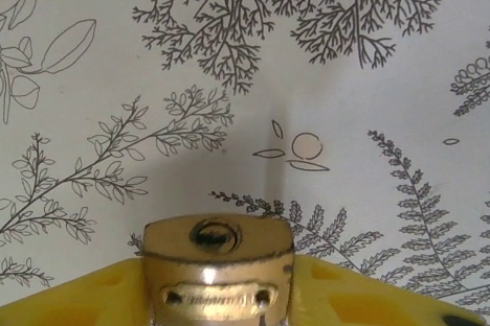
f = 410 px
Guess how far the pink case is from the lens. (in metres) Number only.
No pink case visible
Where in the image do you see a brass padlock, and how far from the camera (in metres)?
x=218, y=258, 0.076 metres
